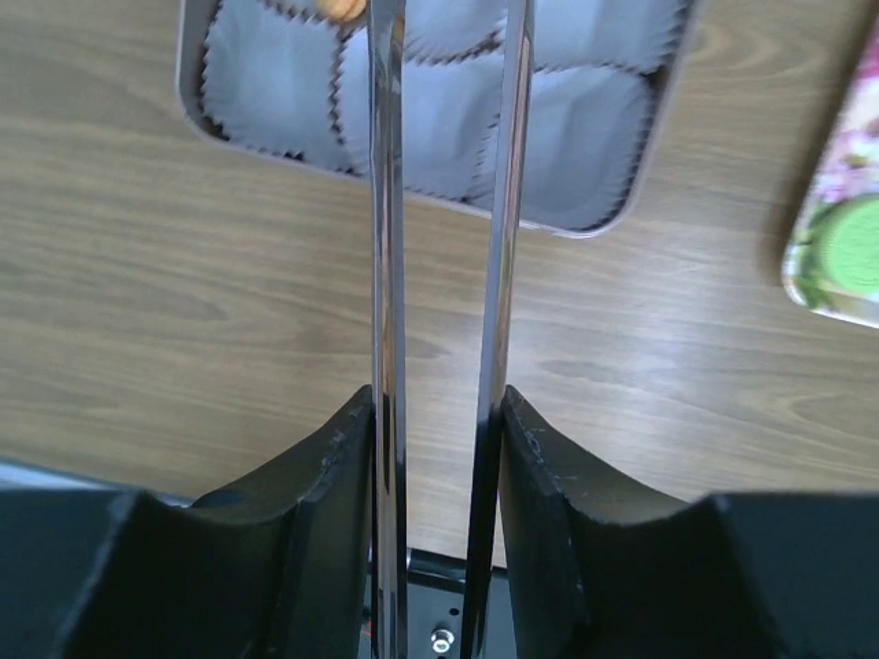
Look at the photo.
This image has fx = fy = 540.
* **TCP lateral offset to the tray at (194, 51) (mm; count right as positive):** -97
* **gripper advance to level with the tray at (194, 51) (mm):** 139
